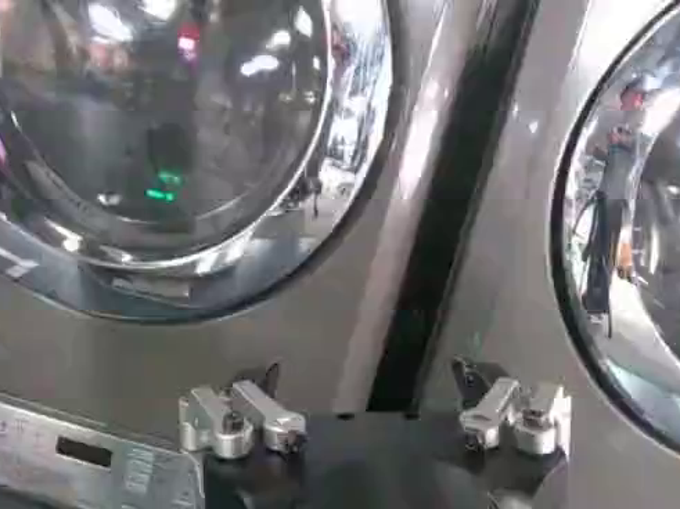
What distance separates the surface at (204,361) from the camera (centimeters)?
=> Approximately 58 cm.
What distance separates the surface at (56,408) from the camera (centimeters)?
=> Approximately 59 cm.
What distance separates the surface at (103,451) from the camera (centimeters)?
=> Approximately 60 cm.
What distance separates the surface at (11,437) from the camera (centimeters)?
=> Approximately 59 cm.
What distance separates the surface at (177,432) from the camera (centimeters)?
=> Approximately 59 cm.
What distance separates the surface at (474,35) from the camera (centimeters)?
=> Approximately 49 cm.
